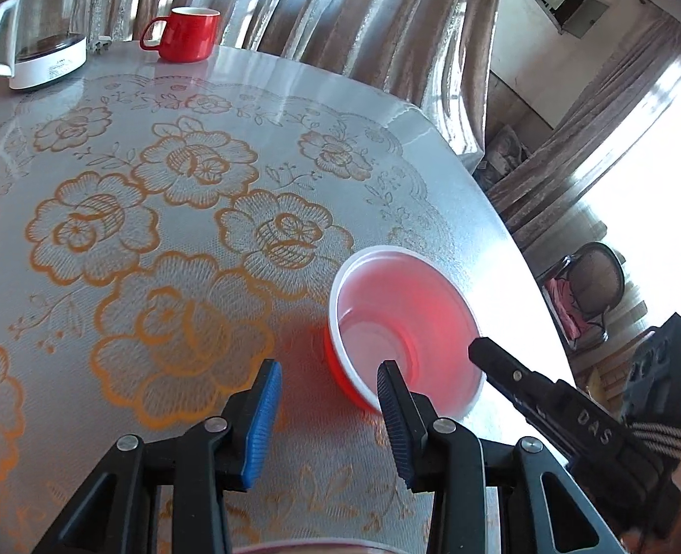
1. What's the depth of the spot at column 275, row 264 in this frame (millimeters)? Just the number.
212
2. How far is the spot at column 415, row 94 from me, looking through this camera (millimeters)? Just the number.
1303
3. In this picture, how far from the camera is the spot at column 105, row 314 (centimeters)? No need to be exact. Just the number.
14
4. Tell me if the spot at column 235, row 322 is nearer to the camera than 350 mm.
yep
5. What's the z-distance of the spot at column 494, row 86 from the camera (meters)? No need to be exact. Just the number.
1.72
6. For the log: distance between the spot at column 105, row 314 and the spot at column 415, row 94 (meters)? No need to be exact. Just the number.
1.60
